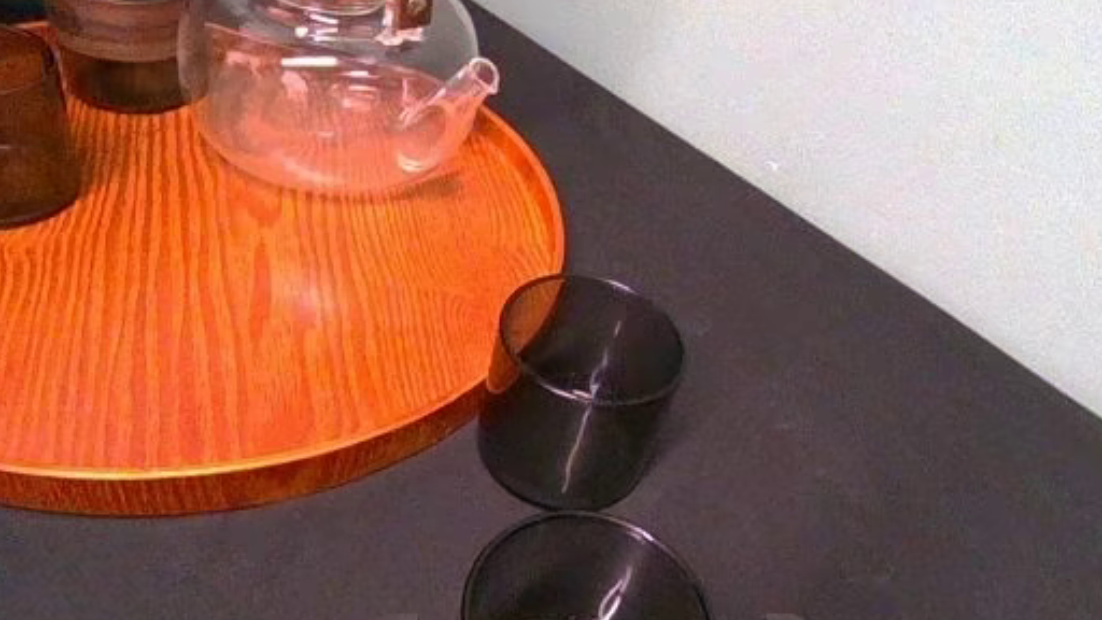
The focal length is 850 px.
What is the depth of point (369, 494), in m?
0.292
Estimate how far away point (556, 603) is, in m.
0.262
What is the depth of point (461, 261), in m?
0.388
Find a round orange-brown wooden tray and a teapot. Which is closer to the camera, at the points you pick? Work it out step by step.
Round orange-brown wooden tray: pixel (209, 339), depth ≈ 32.4 cm
Teapot: pixel (334, 76), depth ≈ 36.2 cm
Compare the depths: 32.4 < 36.2
Closer to the camera: round orange-brown wooden tray
